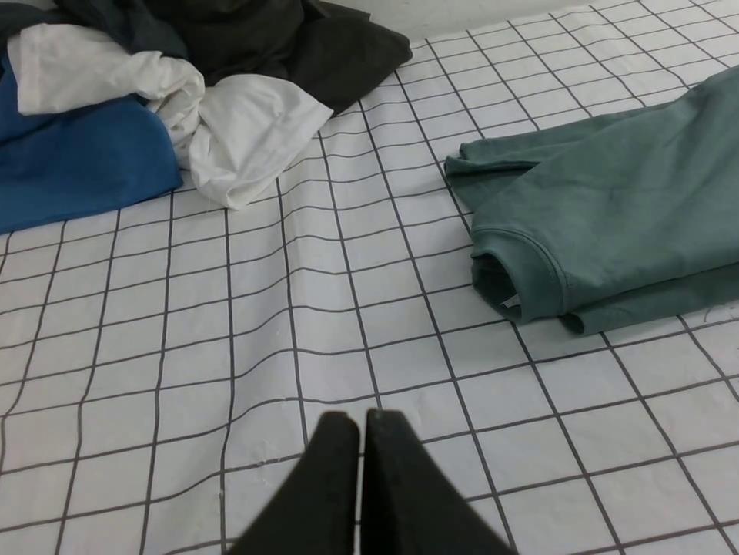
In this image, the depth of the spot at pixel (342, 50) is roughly 69.3 cm.
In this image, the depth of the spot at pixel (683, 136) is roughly 52.8 cm.
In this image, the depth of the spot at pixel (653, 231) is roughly 45.2 cm.
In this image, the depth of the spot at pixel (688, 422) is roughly 38.3 cm.
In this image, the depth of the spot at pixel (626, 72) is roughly 68.6 cm.
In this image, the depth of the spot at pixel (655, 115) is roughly 54.2 cm.
